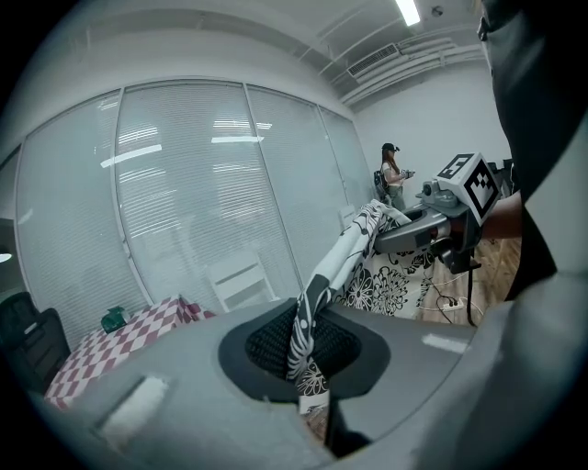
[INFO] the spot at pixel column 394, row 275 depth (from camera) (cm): 18.9
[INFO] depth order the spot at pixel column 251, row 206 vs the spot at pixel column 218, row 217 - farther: spot at pixel column 251, row 206
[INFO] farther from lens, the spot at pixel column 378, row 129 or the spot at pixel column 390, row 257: spot at pixel column 378, row 129
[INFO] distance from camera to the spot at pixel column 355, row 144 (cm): 211.8
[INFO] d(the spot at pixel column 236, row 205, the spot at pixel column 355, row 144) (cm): 233.7
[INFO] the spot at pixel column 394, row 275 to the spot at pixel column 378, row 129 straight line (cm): 298.9
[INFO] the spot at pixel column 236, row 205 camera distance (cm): 94.5
